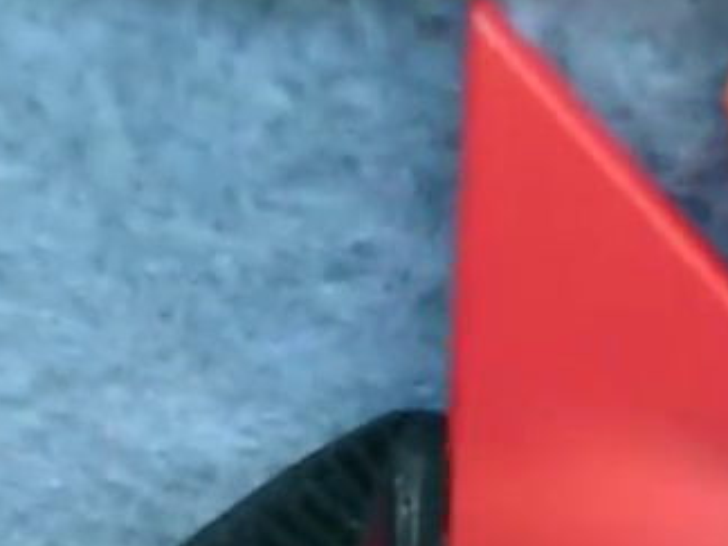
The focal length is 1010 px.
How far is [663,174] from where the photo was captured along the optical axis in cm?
11.5

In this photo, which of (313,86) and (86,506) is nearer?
(313,86)

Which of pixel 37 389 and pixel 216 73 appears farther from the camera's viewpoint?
pixel 37 389

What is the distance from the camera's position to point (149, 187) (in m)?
0.125

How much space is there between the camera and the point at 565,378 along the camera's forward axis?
0.371 feet

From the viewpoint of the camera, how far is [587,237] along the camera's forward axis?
0.105 m

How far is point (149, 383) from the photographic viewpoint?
0.138 m

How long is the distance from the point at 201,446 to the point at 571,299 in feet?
0.191

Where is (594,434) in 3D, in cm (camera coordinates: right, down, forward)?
(2.7, 1.9, 11.6)

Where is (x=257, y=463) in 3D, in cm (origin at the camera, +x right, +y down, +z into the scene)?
(-1.4, 2.6, 14.1)

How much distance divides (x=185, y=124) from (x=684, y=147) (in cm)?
5.8

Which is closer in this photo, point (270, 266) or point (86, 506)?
point (270, 266)

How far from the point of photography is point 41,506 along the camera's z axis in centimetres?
15.0

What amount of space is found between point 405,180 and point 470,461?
3.3 centimetres

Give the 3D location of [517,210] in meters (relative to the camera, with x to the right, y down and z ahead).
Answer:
(0.016, -0.007, 0.105)

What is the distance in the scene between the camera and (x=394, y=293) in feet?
0.416

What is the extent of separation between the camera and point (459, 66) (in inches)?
4.42

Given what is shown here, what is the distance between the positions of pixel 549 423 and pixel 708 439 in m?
0.019

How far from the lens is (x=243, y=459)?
0.141 m

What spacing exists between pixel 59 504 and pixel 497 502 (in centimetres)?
6.4
